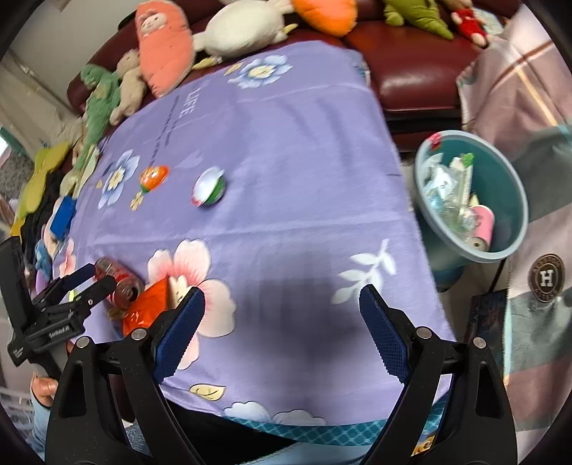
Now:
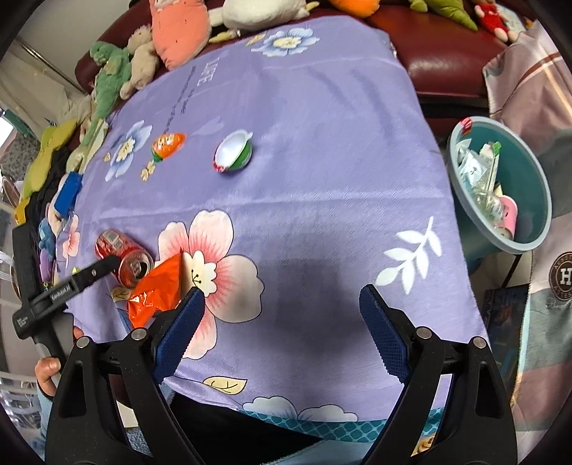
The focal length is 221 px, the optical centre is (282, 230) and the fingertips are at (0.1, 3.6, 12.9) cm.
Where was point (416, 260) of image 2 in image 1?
[370, 280]
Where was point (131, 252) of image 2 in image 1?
[122, 279]
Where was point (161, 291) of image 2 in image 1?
[151, 311]
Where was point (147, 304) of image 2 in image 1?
[139, 321]
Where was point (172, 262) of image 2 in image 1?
[160, 285]
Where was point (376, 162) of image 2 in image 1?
[334, 191]
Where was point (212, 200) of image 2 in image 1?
[192, 230]
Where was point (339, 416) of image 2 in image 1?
[309, 420]
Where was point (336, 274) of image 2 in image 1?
[297, 294]
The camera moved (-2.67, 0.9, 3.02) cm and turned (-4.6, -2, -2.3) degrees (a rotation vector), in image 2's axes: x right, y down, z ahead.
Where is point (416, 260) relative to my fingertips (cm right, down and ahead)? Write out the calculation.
In image 1: (370, 280)
Lens distortion: too large to triangulate
Depth by eye ~ 16.3 cm
Right of the camera ~ 11.5 cm
Down from the camera ~ 2.6 cm
From the fingertips = (right, down, depth) - fingertips = (11.5, 2.6, 16.3) - (0.1, 3.6, 12.9) = (11.4, -1.0, 3.4) cm
Would closing now pinch that exact spot? no
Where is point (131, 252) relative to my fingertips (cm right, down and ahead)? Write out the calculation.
In image 1: (122, 279)
Lens distortion: too large to triangulate
Depth by eye ~ 21.5 cm
Right of the camera ~ -17.9 cm
Down from the camera ~ 2.6 cm
From the fingertips = (right, down, depth) - fingertips = (-17.9, 2.6, 21.5) - (0.1, 3.6, 12.9) = (-18.0, -1.0, 8.6) cm
Would closing now pinch that exact spot? no
